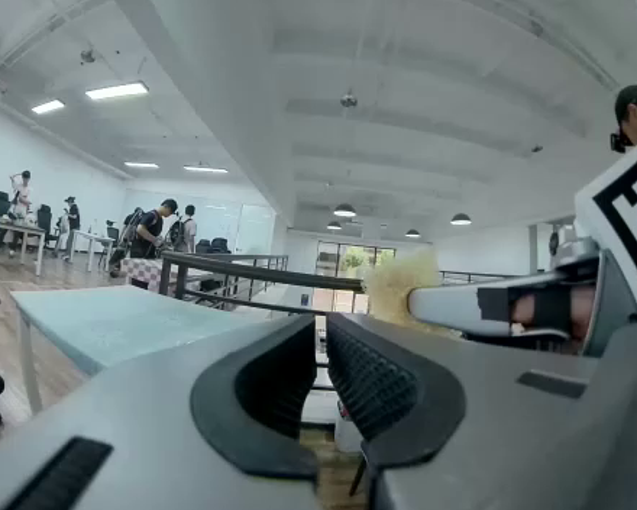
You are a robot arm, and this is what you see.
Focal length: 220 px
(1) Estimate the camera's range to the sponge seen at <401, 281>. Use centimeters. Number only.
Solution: 17
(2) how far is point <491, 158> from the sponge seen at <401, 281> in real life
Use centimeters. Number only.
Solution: 561
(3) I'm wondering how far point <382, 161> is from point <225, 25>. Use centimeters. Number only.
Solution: 410
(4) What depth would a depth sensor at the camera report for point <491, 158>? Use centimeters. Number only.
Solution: 376
